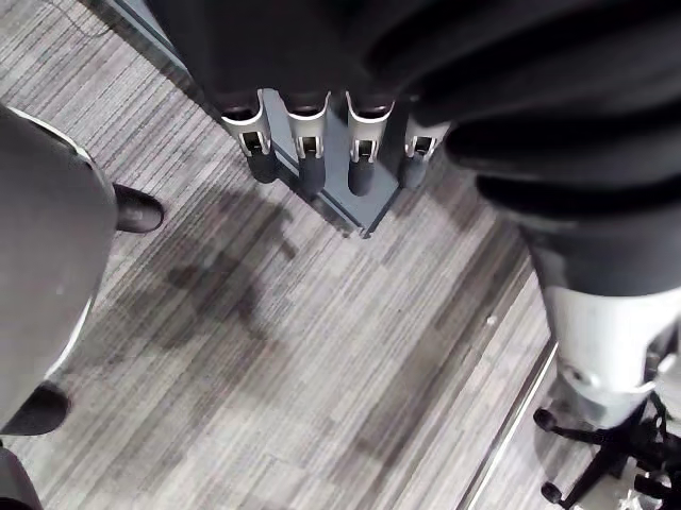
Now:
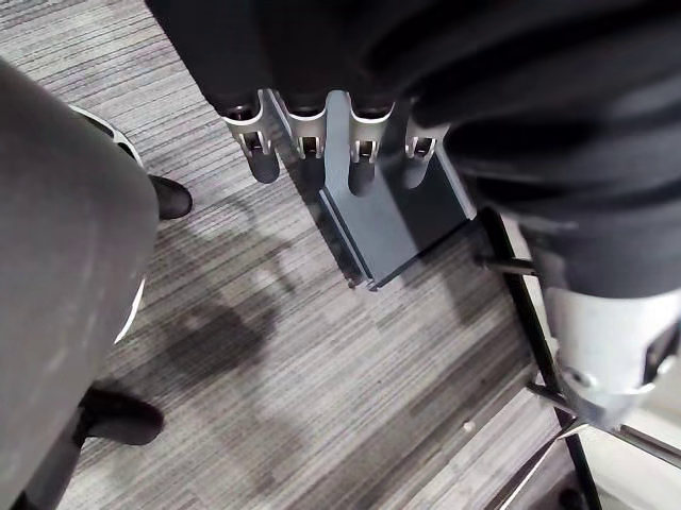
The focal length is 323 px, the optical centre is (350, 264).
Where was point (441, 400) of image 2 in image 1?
[460, 307]
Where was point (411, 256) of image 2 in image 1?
[394, 189]
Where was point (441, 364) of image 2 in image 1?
[452, 276]
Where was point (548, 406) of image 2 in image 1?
hidden
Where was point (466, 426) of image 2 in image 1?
[489, 321]
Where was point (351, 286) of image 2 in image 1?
[345, 236]
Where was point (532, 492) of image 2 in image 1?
hidden
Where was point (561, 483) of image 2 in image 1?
hidden
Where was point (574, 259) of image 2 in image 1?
on the gripper
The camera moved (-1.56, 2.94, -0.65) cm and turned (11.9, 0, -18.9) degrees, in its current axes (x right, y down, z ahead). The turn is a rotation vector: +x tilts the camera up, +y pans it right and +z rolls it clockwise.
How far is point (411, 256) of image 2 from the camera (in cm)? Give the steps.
In image 1: (394, 189)
Lens distortion: small
Without the rotation = (394, 189) rotated by (-11.9, 0, 18.9) degrees = (404, 274)
Shift in y = 274 - 256 = 18 px
Pixels from centre = 274 - 264 = 10 px
Depth = (focal length · move down - pixels from centre · move ahead) / shift = (323 · 2.94 - 10 · (-0.65)) / 18 = (949.62 - (-6.5)) / 18 = 956.12 / 18 = 53.1 cm
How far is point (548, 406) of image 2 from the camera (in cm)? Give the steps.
In image 1: hidden, so can't triangulate
Depth by eye ≈ 90.3 cm
